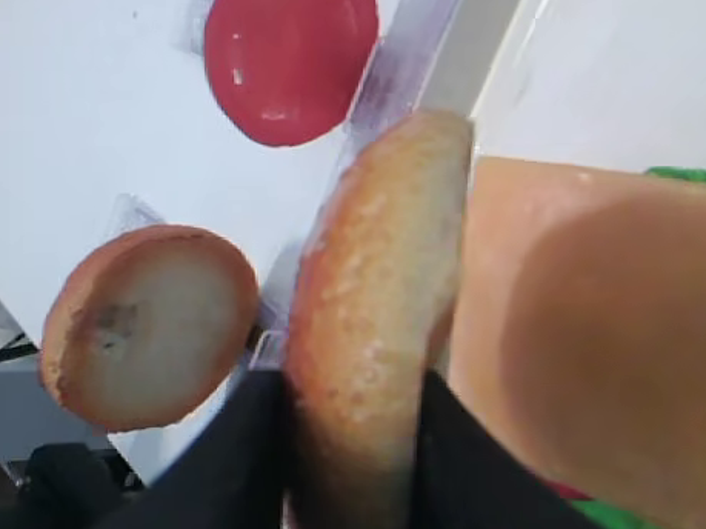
From the camera's point of view, is the point at [482, 359] or the point at [34, 520] farther away? -> the point at [34, 520]
Under 1000 mm from the camera, the point at [123, 66]? (yes/no) -> yes
What's the z-distance of the point at [666, 131] from the camera, in mm? -> about 245 mm
Which is at a greater distance from the camera, the point at [163, 440] or the point at [482, 323]? -> the point at [163, 440]
i need the depth for the point at [571, 434]
[mm] -> about 198 mm
How far does the point at [34, 520] sit from the point at [666, 131], in mm? -> about 406 mm
